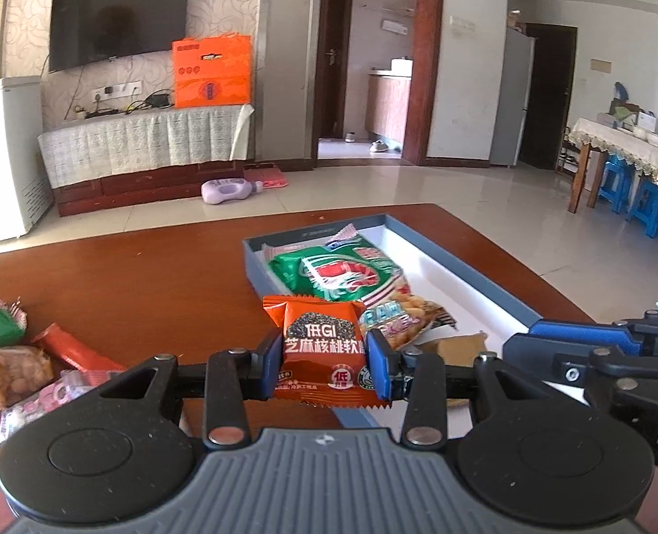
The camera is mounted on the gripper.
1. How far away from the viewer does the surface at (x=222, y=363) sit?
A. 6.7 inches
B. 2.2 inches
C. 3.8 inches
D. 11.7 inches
C
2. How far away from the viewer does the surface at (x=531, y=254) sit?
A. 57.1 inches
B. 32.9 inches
A
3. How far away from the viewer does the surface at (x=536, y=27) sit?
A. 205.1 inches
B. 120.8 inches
B
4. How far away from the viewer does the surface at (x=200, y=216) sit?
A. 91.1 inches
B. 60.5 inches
B
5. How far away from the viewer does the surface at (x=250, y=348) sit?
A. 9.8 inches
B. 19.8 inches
A
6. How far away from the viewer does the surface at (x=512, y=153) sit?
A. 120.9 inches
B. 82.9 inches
A
